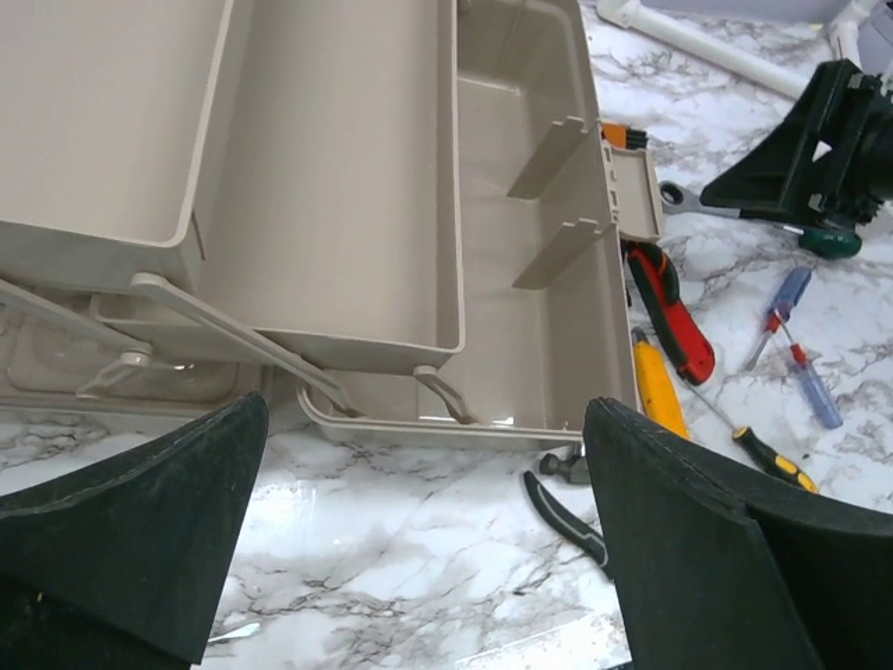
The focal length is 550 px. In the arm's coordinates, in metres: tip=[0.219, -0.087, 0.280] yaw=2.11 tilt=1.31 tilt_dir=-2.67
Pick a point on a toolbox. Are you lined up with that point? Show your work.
Toolbox: at (370, 201)
Where the gripper would land, going straight down: (345, 522)
Gap right in the image ≈ -0.011 m (measured in the arm's xy plane; from this camera angle, the point appears right of the landing spot)
Gap up in the image ≈ 0.161 m
Image right, in the arm's axes = (cos(yaw), sin(yaw)) = (cos(2.11), sin(2.11)) = (-0.513, 0.858)
Image up, in the arm's axes = (-sin(yaw), cos(yaw)) = (-0.858, -0.513)
Move = gap right × image right + gap up × image up = -0.011 × (-0.513, 0.858) + 0.161 × (-0.858, -0.513) = (-0.132, -0.092) m
New position = tip + move = (0.219, -0.087) + (-0.132, -0.092) = (0.087, -0.179) m
Distance to move = √((-0.132)² + (-0.092)²) = 0.161 m
Lined up (within 0.02 m)? 0.161 ≥ 0.02, so no
